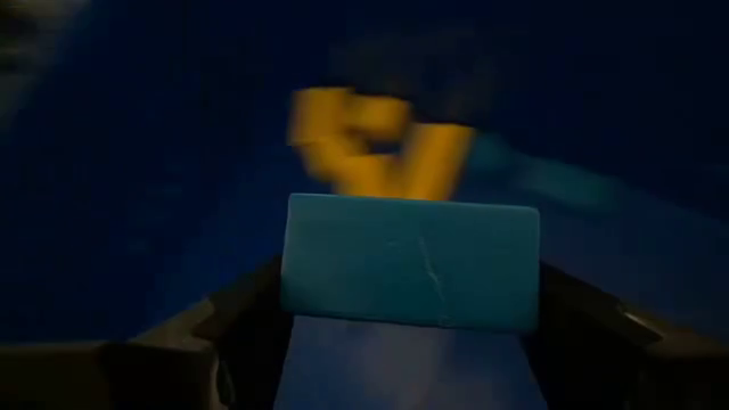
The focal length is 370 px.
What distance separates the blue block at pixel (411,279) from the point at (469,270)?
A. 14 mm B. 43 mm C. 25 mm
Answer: A
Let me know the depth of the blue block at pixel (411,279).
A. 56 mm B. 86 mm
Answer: B
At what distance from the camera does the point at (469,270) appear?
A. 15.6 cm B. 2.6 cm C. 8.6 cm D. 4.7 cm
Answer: C
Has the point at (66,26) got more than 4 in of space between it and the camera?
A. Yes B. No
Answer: A
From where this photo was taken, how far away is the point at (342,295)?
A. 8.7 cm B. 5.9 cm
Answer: A
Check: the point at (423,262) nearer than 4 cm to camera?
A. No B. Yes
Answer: A
